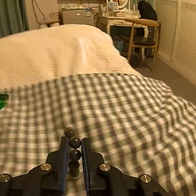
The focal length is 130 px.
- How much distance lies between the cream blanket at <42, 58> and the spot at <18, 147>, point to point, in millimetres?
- It's about 277 millimetres.
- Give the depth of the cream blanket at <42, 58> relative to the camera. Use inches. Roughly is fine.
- Depth: 14 inches.
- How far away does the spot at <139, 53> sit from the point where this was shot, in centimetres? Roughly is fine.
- Estimated at 226 centimetres.
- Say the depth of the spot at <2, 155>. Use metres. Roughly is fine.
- Depth: 0.16 metres.
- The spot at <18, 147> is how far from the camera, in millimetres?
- It's roughly 179 millimetres from the lens.
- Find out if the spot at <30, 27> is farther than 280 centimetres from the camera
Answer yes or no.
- no
